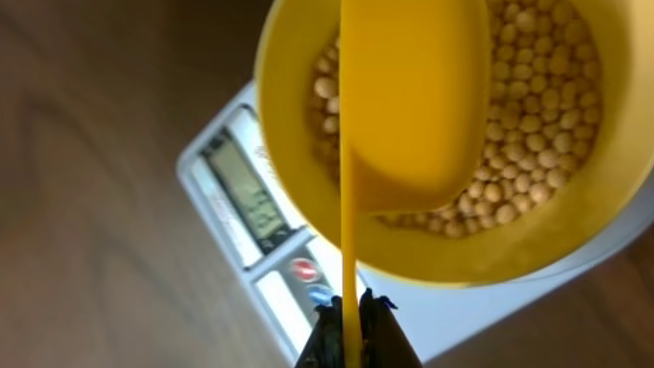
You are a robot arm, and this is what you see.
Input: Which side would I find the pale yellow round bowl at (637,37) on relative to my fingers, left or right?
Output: right
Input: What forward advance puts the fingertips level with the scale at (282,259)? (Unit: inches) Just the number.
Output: 5
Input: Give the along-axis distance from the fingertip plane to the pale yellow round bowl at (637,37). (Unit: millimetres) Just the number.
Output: 66
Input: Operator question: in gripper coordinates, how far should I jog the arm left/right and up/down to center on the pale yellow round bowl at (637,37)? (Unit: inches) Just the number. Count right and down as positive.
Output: [3, -2]
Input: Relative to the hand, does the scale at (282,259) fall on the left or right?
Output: left
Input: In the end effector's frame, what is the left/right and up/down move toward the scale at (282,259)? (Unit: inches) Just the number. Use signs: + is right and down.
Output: [-1, 2]
